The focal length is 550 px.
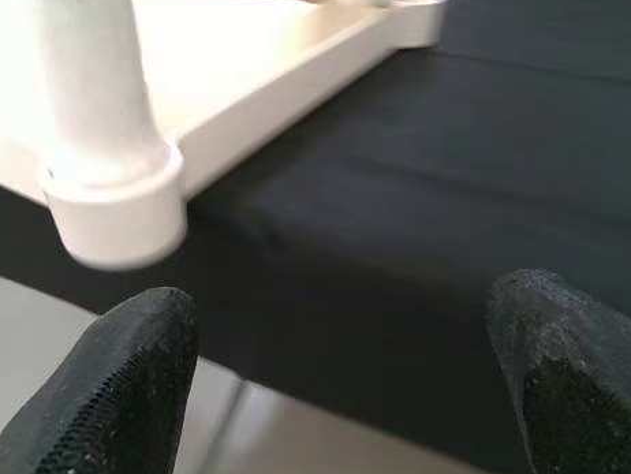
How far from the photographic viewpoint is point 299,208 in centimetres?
24.6

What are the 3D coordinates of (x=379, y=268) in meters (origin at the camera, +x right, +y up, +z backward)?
(0.026, -0.013, -0.226)

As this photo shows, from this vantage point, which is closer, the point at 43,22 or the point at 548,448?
the point at 548,448

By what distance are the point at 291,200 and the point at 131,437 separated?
0.187 m

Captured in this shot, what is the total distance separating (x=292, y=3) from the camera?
40.6 cm

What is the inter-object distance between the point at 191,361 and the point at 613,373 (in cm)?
6.4

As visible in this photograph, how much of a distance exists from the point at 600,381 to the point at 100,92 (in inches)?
7.36

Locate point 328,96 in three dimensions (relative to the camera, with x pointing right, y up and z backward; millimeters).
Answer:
(8, 85, -337)

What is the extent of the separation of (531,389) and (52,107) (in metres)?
0.196

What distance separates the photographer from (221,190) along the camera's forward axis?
0.826ft

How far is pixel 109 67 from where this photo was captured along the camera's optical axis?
7.75 inches

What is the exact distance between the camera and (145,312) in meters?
0.083

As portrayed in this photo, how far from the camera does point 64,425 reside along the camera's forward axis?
0.061m

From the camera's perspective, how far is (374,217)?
0.798 feet

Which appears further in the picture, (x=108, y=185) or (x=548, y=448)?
(x=108, y=185)

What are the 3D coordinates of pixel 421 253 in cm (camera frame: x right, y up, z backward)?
(4.2, -0.7, -22.1)

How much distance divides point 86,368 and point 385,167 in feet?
0.740

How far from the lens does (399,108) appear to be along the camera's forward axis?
33.7 centimetres

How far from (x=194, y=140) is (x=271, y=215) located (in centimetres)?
4.8

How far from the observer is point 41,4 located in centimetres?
18.0

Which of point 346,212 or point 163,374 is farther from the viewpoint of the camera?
point 346,212

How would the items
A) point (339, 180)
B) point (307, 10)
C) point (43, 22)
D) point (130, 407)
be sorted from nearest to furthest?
point (130, 407) → point (43, 22) → point (339, 180) → point (307, 10)

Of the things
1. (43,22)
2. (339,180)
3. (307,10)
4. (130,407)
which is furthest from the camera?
(307,10)
